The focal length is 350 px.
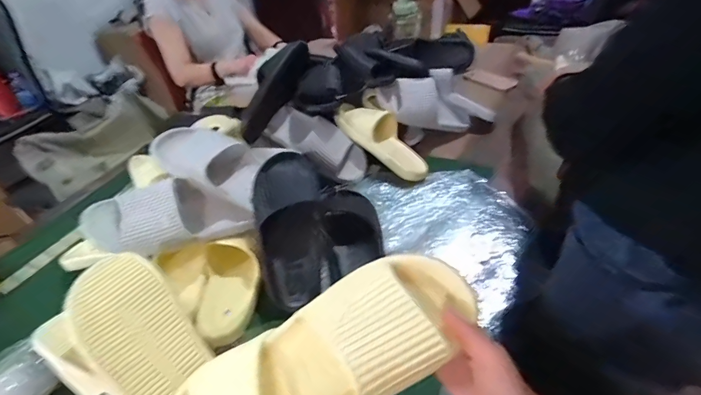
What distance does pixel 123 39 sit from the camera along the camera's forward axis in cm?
228.5

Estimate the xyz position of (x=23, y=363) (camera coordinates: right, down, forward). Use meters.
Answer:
(-0.457, 0.231, 0.485)

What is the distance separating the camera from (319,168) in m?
0.737

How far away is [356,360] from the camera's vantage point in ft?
0.854

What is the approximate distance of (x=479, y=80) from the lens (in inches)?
45.36

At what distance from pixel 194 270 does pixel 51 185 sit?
77.1 centimetres

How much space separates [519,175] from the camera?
76.3 cm

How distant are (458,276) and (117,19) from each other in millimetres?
2738

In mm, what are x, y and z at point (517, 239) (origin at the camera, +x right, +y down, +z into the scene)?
(272, 68, 565)

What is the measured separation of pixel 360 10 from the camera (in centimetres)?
152.5

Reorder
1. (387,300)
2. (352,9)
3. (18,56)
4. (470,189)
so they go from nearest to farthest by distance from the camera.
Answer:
(387,300) < (470,189) < (352,9) < (18,56)

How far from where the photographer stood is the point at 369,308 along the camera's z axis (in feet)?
0.962

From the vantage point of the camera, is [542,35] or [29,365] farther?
[542,35]

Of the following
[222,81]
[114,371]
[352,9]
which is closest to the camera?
[114,371]

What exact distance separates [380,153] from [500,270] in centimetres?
32.9

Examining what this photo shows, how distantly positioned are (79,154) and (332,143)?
0.895 m

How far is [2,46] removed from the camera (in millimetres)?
1755

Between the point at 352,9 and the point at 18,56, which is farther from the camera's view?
the point at 18,56

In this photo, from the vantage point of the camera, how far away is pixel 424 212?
2.181ft

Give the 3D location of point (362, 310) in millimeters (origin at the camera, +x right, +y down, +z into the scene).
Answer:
(10, 95, 292)

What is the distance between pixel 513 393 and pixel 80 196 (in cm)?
104.2

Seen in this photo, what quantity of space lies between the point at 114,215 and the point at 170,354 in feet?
0.839
